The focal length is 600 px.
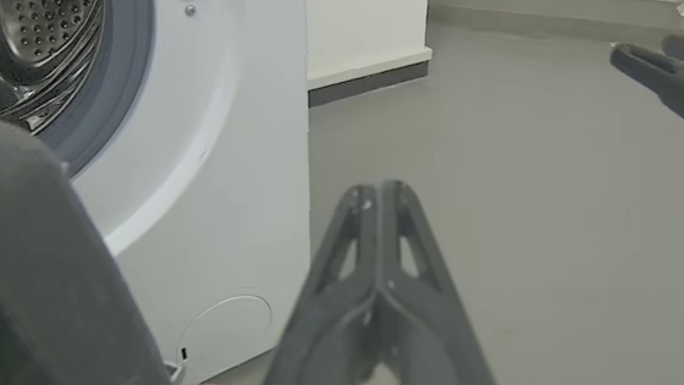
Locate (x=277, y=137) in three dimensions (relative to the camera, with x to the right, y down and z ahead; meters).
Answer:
(-0.064, -0.056, 0.616)

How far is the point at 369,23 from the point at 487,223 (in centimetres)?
59.4

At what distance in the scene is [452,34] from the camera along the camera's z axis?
167.5 centimetres

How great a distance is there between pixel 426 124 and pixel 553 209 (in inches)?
13.98

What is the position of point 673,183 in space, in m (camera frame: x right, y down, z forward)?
(0.626, -0.015, 1.083)

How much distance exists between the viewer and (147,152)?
0.550 metres

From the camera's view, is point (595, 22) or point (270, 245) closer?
point (270, 245)

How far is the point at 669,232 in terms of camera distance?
0.971 meters

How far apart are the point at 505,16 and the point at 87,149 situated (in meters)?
1.451

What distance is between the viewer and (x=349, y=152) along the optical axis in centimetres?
117.5

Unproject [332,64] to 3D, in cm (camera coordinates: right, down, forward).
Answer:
(-2.0, -29.0, 135.0)

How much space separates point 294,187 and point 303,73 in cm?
13.5

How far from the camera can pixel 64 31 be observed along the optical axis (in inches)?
19.57

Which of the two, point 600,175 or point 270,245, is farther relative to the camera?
point 600,175

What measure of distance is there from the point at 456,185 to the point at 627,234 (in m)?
0.302

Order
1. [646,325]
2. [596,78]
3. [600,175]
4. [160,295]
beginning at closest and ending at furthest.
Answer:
[160,295] → [646,325] → [600,175] → [596,78]

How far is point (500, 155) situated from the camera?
116.0 cm

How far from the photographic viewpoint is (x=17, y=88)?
1.672 ft

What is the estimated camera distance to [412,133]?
48.45 inches

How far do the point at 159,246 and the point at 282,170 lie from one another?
143 millimetres

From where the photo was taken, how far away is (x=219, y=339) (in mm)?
727

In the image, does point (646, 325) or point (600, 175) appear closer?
point (646, 325)

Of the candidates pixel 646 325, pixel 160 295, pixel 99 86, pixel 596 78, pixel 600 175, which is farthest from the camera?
pixel 596 78
